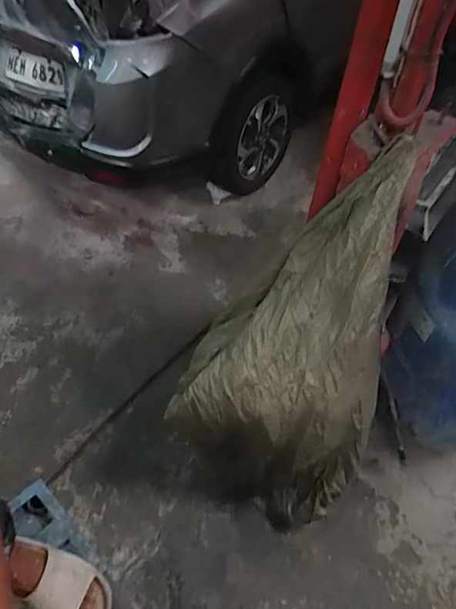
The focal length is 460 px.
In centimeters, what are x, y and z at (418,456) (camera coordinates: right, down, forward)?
(63.6, 50.8, 153.0)

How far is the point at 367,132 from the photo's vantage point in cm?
110.3

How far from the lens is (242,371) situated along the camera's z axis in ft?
3.803

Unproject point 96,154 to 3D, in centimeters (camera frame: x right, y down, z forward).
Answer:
(-53.9, -61.5, 188.2)

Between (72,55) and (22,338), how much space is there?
1141 mm

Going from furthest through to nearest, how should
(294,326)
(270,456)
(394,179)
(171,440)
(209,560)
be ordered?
(171,440)
(209,560)
(270,456)
(294,326)
(394,179)

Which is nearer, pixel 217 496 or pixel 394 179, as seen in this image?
pixel 394 179

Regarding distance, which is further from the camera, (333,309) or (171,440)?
(171,440)

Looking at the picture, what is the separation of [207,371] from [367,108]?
2.562ft

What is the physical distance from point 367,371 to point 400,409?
232 mm

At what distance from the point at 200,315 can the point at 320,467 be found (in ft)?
2.751

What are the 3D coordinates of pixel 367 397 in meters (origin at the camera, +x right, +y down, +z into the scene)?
(0.379, 0.252, 1.244)

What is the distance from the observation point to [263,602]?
1.292 metres

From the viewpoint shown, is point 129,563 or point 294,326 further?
point 129,563

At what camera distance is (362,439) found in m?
1.379

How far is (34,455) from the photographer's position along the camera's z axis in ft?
5.164

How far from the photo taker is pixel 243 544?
4.576ft

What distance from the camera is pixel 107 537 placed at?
4.654 ft

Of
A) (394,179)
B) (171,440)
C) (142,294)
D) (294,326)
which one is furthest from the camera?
(142,294)

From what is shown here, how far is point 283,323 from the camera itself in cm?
113.0

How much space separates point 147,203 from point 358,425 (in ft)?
5.174

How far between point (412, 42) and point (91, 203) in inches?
73.31

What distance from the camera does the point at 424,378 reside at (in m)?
1.213
